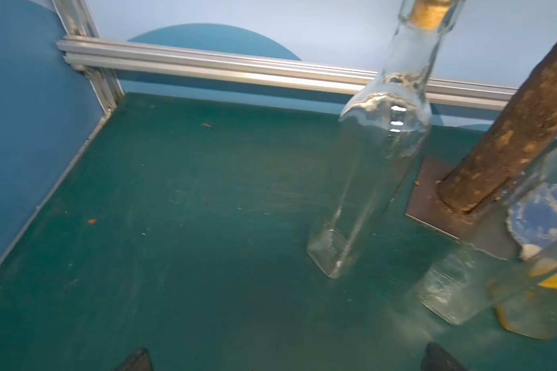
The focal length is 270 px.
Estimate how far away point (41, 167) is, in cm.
39.4
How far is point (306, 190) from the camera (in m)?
0.389
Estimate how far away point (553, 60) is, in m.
0.236
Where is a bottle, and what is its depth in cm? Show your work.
Position in the image: (386, 114)
Endpoints: (344, 107), (421, 146)
Size in pixels = √((421 − 344)² + (146 − 107)²) = 86 px
Physical size ≈ 5.7 cm
Depth = focal length × physical size ÷ size in pixels = 270 × 5.7 ÷ 86 = 17.9 cm
